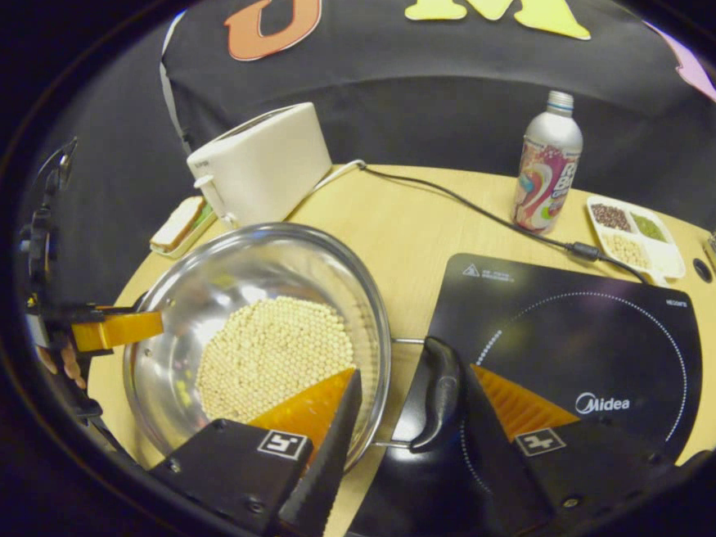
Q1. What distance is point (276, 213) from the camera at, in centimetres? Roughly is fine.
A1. 38 cm.

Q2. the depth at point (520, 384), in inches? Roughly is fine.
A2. 5 in.

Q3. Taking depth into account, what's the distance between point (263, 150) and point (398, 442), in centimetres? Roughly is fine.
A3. 39 cm.

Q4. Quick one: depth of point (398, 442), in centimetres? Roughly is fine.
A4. 13 cm.

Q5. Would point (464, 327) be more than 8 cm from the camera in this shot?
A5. Yes.

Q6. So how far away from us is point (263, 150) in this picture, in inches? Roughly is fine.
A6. 13 in.

